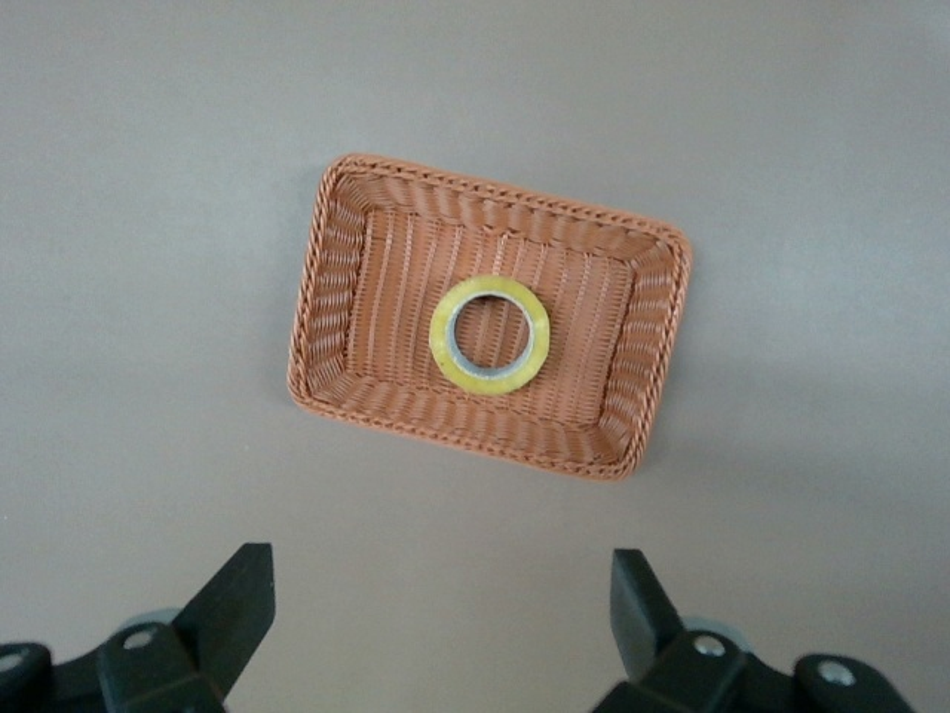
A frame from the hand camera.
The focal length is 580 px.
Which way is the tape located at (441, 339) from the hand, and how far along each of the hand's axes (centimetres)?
2.6 cm left, 5.1 cm up and 38.1 cm forward.
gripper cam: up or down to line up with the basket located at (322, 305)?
Camera frame says up.
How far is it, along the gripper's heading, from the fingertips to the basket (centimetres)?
40.1 cm ahead.
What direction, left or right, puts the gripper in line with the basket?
Left.
